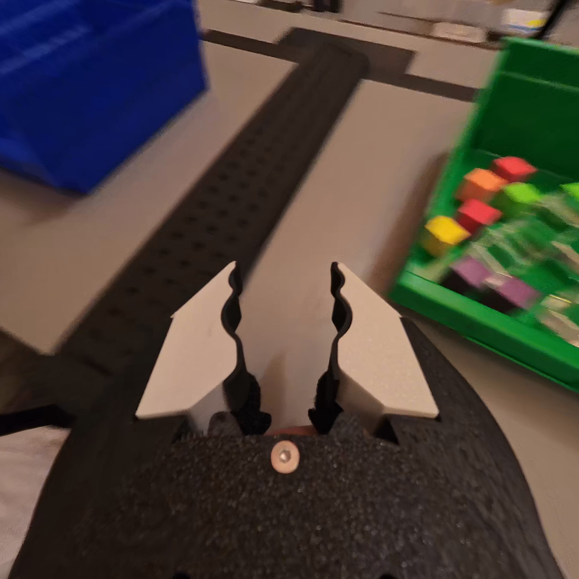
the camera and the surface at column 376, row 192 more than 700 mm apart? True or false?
False
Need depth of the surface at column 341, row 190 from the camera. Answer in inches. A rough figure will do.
The depth is 11 in.
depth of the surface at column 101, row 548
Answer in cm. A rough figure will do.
4 cm.
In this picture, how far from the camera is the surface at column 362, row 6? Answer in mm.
It's about 1347 mm away.
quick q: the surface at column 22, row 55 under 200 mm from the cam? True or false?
False
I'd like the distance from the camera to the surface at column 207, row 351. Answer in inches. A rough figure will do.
Around 3 in.
